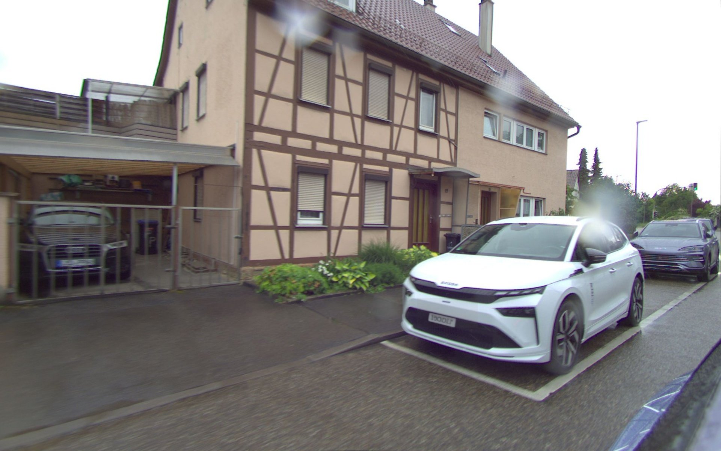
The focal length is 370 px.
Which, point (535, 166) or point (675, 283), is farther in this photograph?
point (535, 166)

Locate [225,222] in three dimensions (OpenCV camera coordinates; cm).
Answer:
(-297, 3, 847)

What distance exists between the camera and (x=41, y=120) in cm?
1122

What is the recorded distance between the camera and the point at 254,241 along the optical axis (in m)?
7.84

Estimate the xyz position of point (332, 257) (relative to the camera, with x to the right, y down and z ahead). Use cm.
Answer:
(-47, 71, 768)

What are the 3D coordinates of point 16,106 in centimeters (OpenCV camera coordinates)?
(-996, -323, 1095)

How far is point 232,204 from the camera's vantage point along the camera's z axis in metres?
8.11

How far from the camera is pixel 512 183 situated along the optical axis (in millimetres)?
14022

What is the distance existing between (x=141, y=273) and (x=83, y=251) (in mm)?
2071

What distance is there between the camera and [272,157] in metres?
8.07

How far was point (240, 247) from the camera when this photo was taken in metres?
7.62

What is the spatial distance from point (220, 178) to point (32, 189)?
6.99m

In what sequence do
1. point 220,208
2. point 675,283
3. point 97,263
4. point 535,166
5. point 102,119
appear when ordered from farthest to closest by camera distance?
point 535,166 > point 102,119 > point 675,283 > point 220,208 > point 97,263

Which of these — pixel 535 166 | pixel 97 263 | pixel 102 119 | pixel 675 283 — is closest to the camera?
pixel 97 263

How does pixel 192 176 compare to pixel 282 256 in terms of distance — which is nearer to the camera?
pixel 282 256

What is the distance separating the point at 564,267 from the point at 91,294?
22.8 ft

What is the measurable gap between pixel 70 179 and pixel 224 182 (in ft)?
19.6

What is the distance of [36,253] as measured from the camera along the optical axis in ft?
18.5

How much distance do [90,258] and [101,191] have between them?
22.5ft

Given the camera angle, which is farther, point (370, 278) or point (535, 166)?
point (535, 166)

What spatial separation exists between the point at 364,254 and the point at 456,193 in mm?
4786

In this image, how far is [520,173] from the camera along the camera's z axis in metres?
14.3

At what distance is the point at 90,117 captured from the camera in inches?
425
